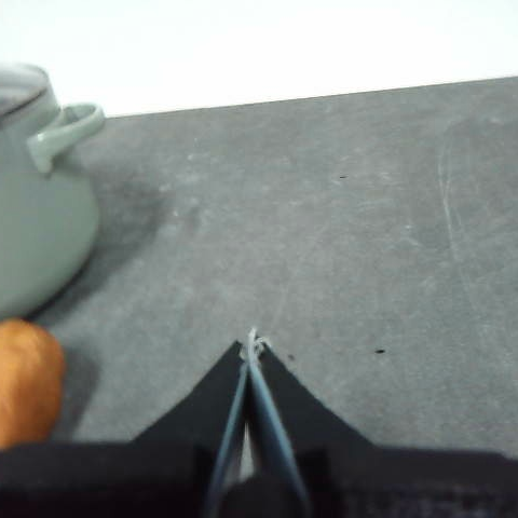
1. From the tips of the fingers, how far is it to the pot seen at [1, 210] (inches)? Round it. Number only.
9
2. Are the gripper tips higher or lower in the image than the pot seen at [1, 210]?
lower
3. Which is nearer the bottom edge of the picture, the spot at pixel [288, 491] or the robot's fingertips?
the spot at pixel [288, 491]
